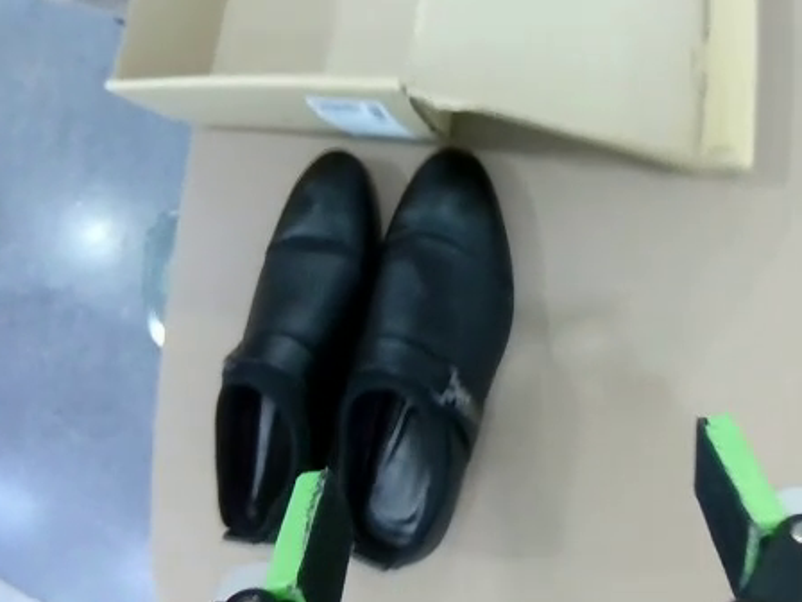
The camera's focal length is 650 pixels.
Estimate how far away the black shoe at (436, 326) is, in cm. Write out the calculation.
Actual span ≈ 25.9 cm
Edge pixels: (374, 562), (479, 165)
Apparent span = sqrt((479 - 374)^2 + (562 - 165)^2) = 411 px
Distance from the camera = focal length * actual span / apparent span = 650 * 25.9 / 411 = 41.0 cm
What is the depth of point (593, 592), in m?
0.421
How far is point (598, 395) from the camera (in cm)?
42.5
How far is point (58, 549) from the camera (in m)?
1.691
